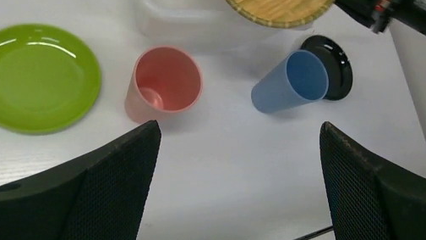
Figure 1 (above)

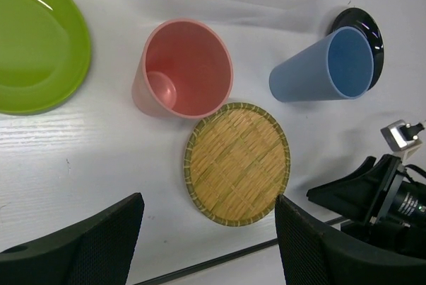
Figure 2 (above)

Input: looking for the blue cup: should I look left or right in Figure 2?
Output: right
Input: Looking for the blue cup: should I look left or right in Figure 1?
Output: right
